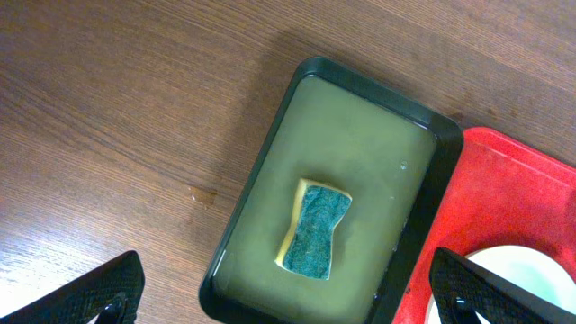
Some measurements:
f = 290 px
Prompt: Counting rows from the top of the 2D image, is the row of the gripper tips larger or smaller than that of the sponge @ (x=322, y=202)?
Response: larger

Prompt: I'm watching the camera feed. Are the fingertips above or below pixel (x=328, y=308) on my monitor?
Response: above

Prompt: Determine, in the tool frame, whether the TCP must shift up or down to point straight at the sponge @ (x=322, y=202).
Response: down

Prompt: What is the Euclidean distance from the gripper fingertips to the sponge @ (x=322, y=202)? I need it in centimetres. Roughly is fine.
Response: 20

